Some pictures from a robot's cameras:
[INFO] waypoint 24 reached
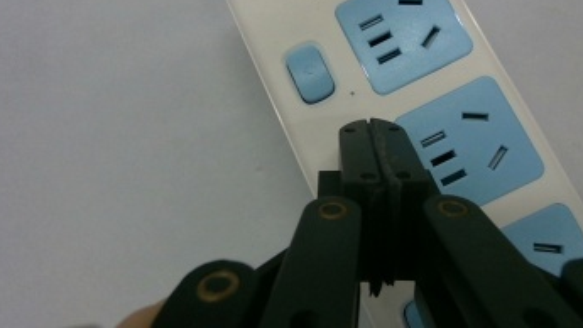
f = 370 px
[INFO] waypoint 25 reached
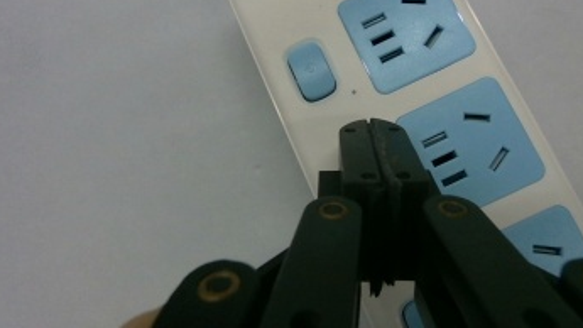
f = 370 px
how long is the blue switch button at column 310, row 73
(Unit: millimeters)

Approximately 19 mm

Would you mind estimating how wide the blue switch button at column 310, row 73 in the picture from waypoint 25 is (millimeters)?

Approximately 12 mm

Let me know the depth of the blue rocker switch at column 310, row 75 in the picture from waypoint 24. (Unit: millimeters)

Approximately 117 mm

